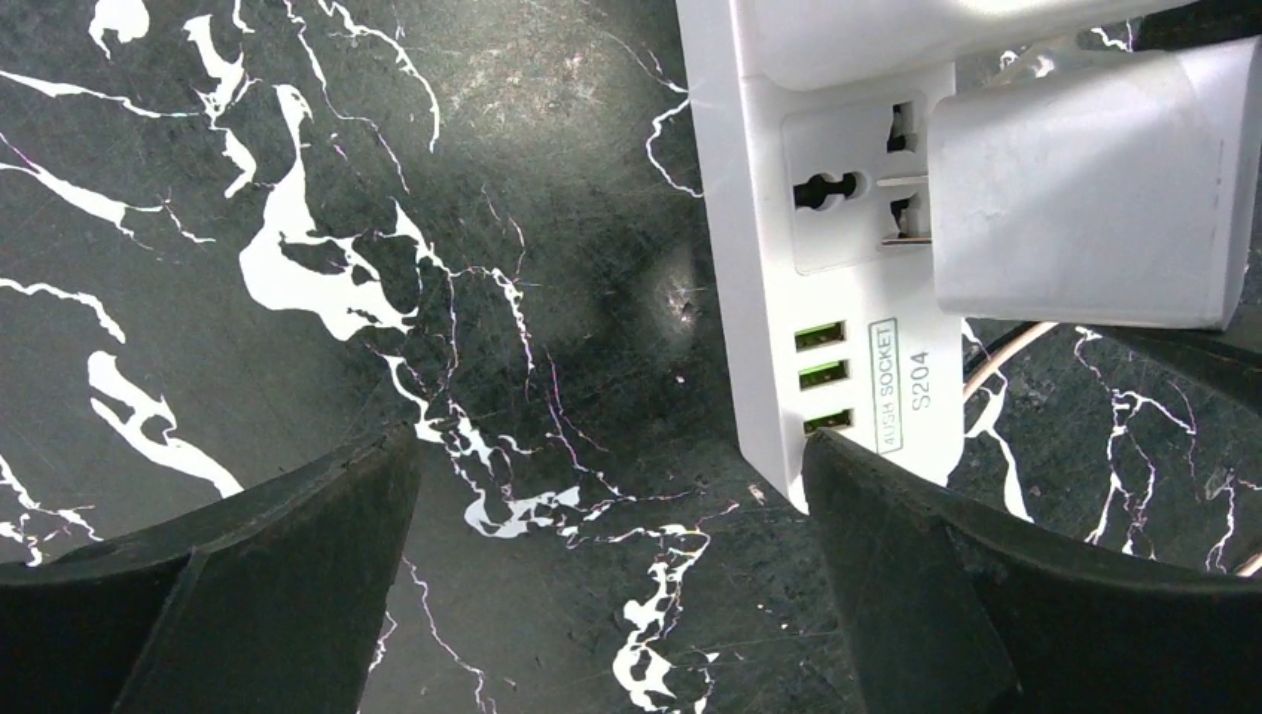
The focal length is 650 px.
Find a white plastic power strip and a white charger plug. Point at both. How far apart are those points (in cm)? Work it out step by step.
White plastic power strip: at (843, 338), depth ≈ 14.8 cm
White charger plug: at (1093, 162), depth ≈ 9.8 cm
Gap in the image plane ≈ 3.3 cm
Depth gap = 14.8 - 9.8 = 5.0 cm
Straight-line distance = √(gap in the image plane² + depth gap²) = √(3.3² + 5.0²) = 6.0 cm
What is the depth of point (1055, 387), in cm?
20.0
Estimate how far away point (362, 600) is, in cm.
11.8
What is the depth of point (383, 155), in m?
0.14
